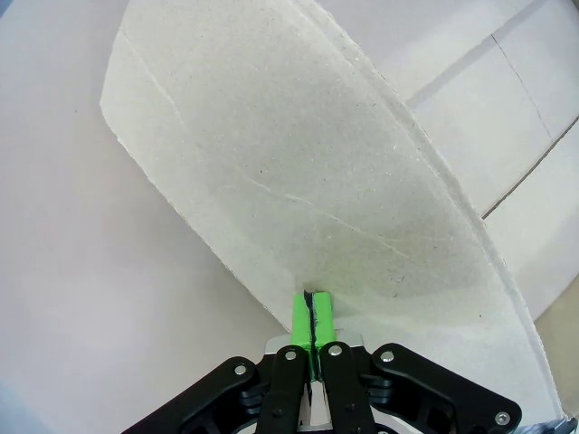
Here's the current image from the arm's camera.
Looking at this photo, is the point at column 533, row 148 or the point at column 391, row 365 farther from where the picture was taken? point at column 533, row 148
distance the point at column 545, row 285 and the point at column 403, row 92
Answer in metres. 0.199
Is it the point at column 545, row 285 or the point at column 403, row 92 that's farther from the camera? point at column 545, row 285
Given 0.3 m, is the point at column 190, row 250 nearer the camera than that? yes
What's the z-distance of the point at column 66, row 171 from the camera in metres? 0.189
Judge whether the point at column 483, row 410 lies more than 0.1 m away from the camera. no
